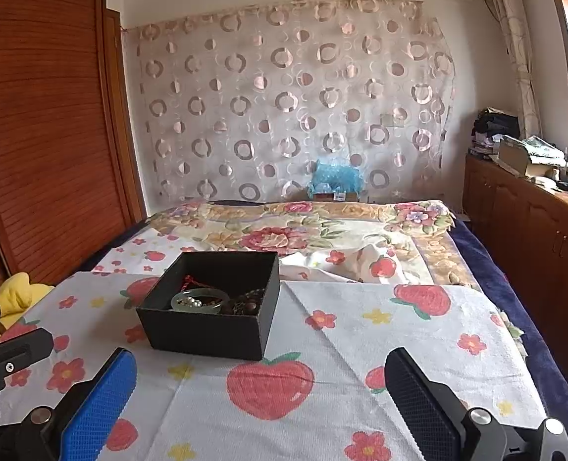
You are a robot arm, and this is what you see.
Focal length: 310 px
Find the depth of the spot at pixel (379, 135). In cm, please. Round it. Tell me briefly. From the lens, the spot at pixel (379, 135) is about 197 cm away.
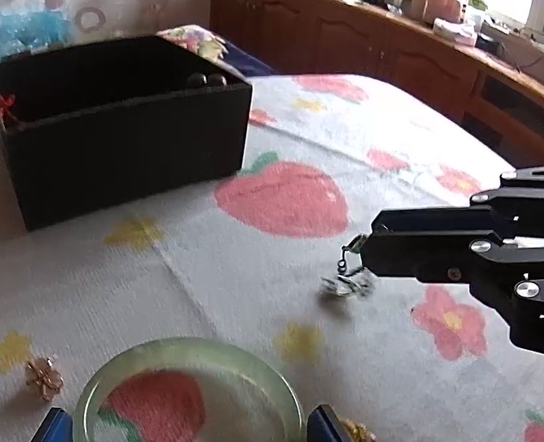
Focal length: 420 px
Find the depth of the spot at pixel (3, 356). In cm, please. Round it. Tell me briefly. From the lens, the spot at pixel (3, 356) is about 13 cm away.
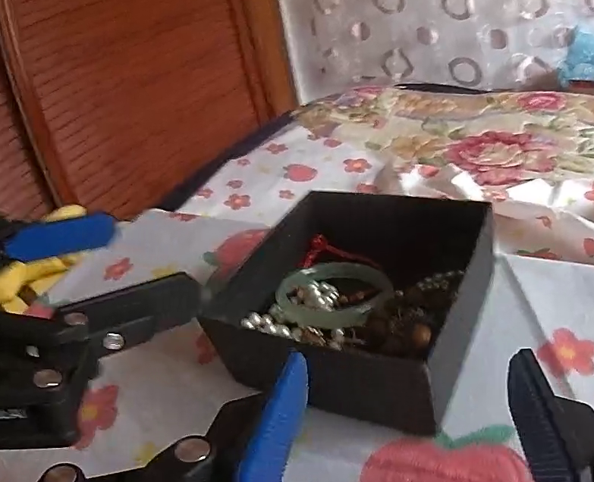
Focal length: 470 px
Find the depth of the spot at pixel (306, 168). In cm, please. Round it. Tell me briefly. From the lens, the spot at pixel (306, 168) is about 107 cm away.
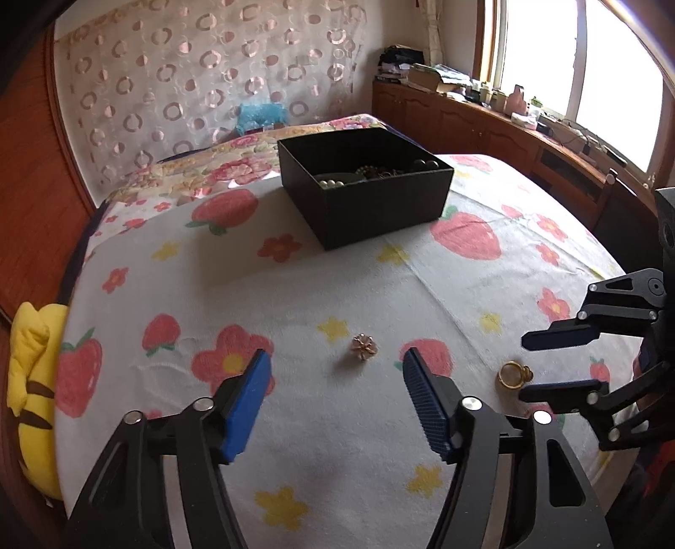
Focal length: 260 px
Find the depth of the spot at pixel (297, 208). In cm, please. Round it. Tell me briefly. From the lens, the spot at pixel (297, 208) is about 25 cm away.
